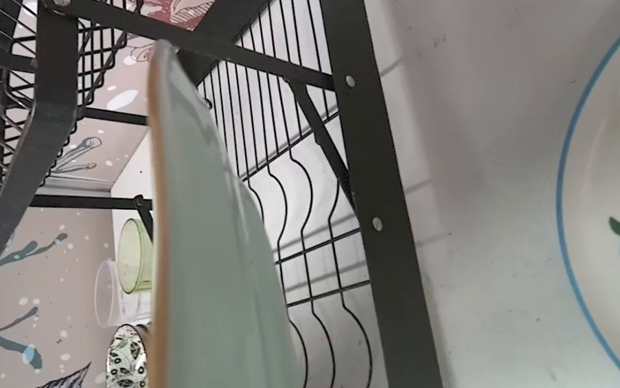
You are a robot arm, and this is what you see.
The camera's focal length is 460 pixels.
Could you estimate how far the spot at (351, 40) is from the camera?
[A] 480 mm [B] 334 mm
B
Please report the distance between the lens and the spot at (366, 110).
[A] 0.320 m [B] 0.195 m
A
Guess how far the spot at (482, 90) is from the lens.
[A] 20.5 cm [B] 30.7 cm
B
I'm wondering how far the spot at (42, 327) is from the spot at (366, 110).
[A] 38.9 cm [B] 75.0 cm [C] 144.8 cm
B
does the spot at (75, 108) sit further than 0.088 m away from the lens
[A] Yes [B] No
A
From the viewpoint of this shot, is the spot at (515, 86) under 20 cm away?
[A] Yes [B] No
B
